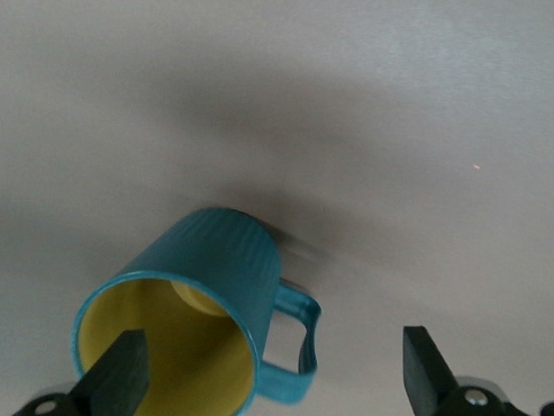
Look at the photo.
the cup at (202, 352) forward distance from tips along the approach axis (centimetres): 7
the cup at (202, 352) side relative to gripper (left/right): left
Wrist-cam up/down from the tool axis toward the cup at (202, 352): down
